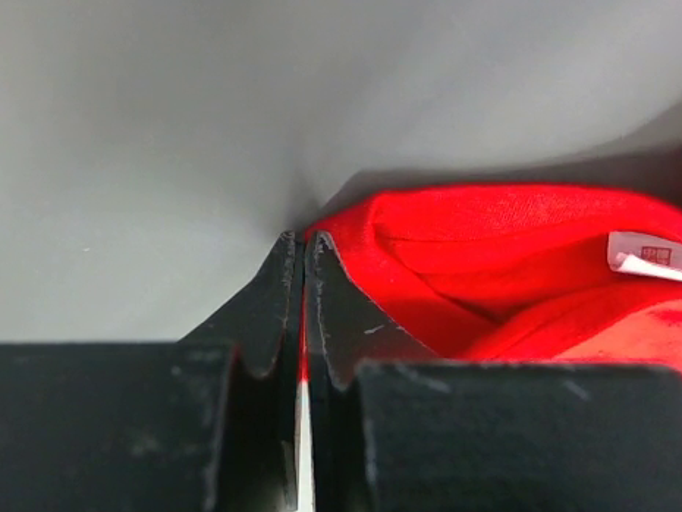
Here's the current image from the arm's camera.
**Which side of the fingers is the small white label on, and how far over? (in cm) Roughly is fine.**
right 9

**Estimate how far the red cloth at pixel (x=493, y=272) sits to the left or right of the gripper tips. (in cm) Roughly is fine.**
right 5

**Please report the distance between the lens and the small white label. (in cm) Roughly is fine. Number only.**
15

